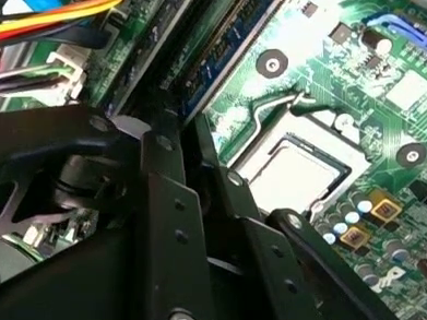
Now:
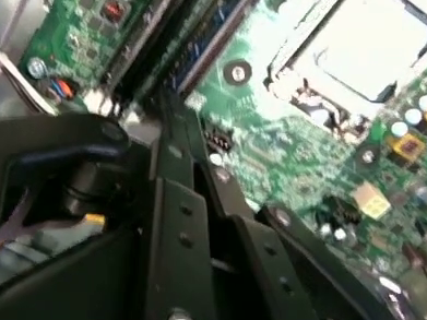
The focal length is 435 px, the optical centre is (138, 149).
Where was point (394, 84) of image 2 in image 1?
[309, 211]
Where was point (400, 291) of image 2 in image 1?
out of view
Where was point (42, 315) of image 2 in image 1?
on the gripper
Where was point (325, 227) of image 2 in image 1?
out of view
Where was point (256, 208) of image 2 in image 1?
hidden
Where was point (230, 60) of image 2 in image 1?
hidden
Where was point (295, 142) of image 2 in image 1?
hidden
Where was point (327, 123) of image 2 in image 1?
hidden
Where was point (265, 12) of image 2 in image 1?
hidden
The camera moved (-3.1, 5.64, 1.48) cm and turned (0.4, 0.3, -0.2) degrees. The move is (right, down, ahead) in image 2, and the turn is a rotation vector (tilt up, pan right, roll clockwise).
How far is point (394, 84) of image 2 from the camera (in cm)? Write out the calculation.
In image 1: (309, 211)
Lens distortion: small
With the camera's turn undone = (309, 211) rotated by (-0.4, -0.3, 0.2) degrees = (306, 215)
Parallax in y = 215 - 84 = 131 px
Pixels from centre = 215 - 149 = 66 px
Depth = (focal length × move down - pixels from centre × move ahead) / parallax = (435 × 5.64 - 66 × 1.48) / 131 = (2453.4 - 97.68) / 131 = 2355.72 / 131 = 18.0 cm
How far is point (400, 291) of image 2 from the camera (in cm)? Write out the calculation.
In image 1: out of view, so can't triangulate
Depth by eye ≈ 24.0 cm
